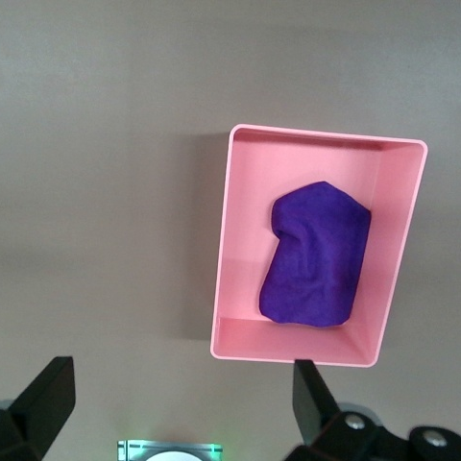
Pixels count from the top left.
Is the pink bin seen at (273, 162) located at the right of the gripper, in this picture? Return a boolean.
True
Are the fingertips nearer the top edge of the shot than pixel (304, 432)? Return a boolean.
True.
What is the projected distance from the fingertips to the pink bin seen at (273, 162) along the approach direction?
40 cm.
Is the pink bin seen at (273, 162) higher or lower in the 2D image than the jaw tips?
Higher.
